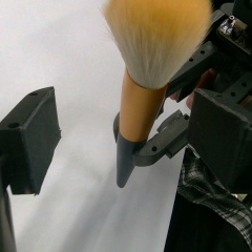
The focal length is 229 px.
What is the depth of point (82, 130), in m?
0.247
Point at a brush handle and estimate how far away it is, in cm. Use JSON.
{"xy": [141, 107], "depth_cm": 11.2}
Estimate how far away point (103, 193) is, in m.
0.220
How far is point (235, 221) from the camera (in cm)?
27.7
